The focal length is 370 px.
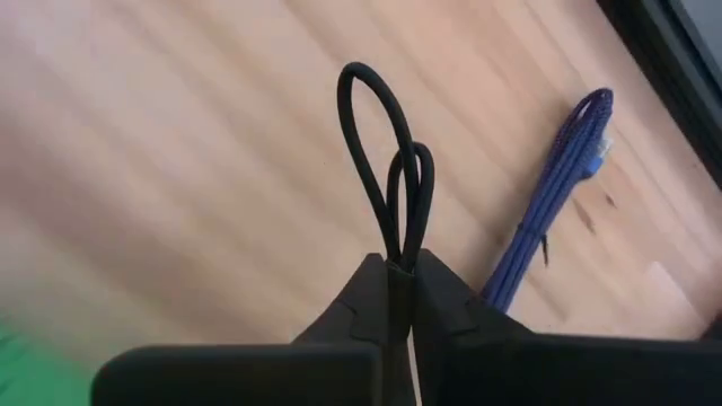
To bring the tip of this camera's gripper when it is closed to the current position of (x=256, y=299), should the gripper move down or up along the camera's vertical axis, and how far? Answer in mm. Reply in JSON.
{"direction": "down", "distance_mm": 27}

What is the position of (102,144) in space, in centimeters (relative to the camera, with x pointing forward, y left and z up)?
(15.5, 11.0, 2.6)

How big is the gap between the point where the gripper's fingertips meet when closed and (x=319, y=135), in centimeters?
8.8

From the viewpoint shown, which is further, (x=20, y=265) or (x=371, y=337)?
(x=20, y=265)

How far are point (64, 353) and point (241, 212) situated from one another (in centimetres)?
9.8

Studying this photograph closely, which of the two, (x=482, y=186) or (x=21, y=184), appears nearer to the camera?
(x=21, y=184)

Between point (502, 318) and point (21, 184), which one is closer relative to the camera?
point (502, 318)

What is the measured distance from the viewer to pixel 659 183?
0.732 feet

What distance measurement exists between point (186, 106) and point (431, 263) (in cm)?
12.9

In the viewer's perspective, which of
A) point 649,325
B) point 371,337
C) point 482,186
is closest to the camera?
point 371,337

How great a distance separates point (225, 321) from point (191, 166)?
7.5 cm

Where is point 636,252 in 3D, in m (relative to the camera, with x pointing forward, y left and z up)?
(0.225, -0.172, -0.029)

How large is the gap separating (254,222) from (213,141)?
0.135 feet

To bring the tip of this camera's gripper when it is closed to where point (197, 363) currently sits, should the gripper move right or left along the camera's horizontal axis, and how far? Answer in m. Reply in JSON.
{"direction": "left", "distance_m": 0.026}

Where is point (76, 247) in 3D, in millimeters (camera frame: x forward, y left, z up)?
(157, 122, -19)

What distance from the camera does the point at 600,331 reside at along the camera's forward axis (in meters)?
0.226

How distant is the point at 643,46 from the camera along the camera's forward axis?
7.97 inches

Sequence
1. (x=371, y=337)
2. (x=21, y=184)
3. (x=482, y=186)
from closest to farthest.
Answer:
1. (x=371, y=337)
2. (x=21, y=184)
3. (x=482, y=186)

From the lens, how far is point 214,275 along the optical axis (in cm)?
17.1

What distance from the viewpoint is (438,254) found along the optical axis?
0.196 m

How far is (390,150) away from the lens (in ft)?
0.601

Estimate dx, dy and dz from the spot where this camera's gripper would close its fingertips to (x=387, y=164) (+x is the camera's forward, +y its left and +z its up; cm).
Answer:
(7.4, -0.4, 3.9)

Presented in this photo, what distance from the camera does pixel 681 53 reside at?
0.650 ft

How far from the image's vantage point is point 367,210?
18.4 centimetres

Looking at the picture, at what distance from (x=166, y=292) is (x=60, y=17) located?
122 millimetres

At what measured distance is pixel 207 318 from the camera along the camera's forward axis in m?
0.172

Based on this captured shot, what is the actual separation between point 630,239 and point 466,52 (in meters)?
0.154
